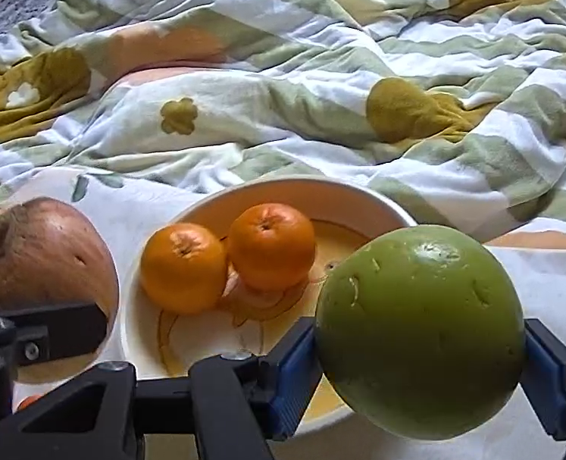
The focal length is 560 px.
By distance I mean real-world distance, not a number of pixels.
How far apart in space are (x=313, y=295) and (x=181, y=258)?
86 mm

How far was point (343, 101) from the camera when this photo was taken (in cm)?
76.6

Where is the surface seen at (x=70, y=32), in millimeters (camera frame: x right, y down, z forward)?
(-474, -403, 1105)

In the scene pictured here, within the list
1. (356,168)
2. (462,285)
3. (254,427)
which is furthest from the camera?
(356,168)

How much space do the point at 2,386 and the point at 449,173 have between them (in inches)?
20.81

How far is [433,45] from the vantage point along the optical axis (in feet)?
3.038

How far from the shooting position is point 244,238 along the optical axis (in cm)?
34.5

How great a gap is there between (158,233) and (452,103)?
1.759ft

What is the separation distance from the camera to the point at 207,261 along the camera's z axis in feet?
1.119

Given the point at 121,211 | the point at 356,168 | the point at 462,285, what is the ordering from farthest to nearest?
the point at 356,168 > the point at 121,211 > the point at 462,285

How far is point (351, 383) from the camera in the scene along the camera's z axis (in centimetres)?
11.8

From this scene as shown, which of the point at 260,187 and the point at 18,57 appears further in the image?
the point at 18,57

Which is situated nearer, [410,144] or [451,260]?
[451,260]

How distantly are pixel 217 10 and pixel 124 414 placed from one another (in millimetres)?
952

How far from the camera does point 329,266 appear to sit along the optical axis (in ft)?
1.217

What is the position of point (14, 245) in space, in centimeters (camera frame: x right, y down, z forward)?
(-9.4, 0.7, 18.1)

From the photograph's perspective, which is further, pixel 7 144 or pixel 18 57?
pixel 18 57

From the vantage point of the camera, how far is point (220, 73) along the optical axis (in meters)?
0.863

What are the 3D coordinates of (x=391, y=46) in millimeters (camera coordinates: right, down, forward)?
(185, -325, 952)

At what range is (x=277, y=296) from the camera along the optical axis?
36.0 centimetres

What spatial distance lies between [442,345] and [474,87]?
0.769 metres

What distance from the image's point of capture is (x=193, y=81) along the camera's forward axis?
2.856 ft

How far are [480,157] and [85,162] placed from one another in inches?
23.33
